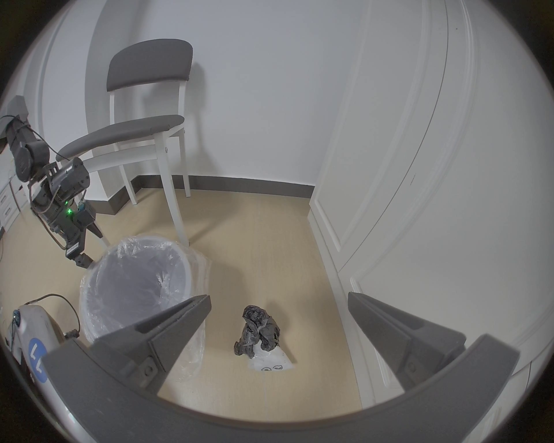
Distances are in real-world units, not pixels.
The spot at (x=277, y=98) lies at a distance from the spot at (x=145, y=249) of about 781 mm.
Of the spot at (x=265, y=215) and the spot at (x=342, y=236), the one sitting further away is the spot at (x=265, y=215).
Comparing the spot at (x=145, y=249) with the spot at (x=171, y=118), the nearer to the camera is the spot at (x=145, y=249).
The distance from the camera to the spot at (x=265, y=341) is 242 mm.
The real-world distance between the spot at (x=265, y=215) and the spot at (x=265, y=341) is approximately 594 mm.
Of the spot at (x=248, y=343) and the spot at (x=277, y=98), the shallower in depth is the spot at (x=248, y=343).
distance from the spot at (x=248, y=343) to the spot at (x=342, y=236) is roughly 395 mm
